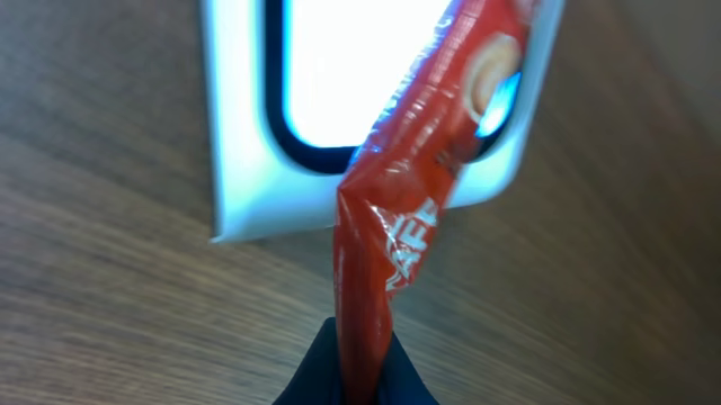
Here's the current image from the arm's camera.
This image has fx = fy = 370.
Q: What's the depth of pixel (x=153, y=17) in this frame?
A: 4.6 inches
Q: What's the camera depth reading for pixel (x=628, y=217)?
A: 10.2 inches
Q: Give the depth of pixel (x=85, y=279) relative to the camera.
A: 4.5 inches
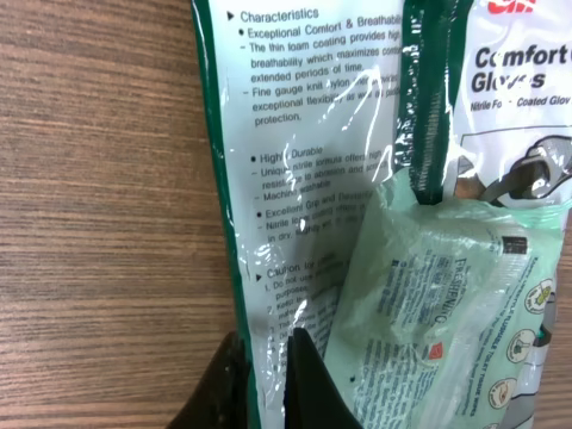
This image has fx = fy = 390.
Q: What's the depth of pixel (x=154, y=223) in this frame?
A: 4.3 inches
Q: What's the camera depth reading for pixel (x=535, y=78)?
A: 5.0 inches
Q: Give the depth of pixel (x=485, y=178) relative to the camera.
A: 5.1 inches
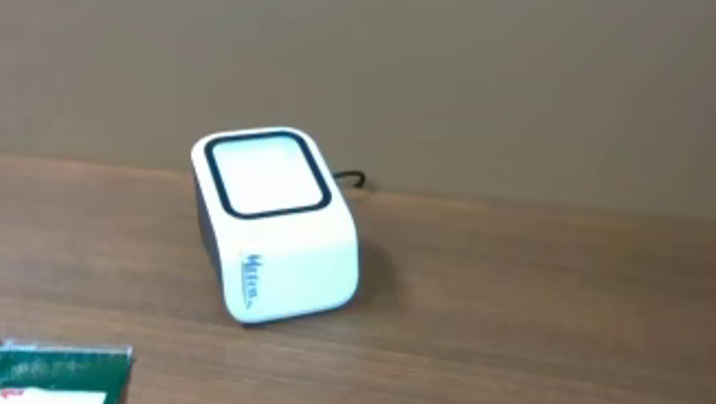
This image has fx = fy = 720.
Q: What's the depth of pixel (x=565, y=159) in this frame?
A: 23.9 inches
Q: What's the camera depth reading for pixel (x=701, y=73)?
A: 22.0 inches
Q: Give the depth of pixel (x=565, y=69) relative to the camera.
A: 22.7 inches
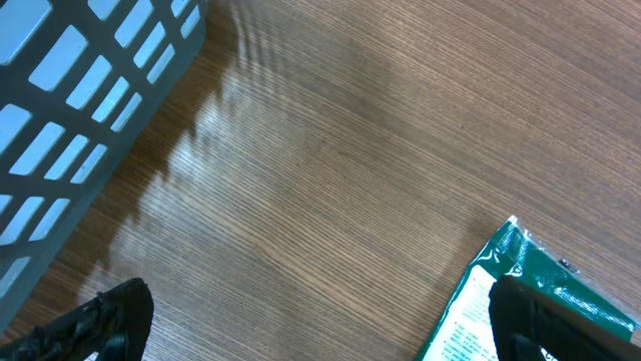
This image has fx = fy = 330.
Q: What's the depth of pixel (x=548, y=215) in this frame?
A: 10.4 inches
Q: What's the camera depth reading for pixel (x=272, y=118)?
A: 10.0 inches
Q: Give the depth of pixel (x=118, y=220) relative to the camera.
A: 9.1 inches
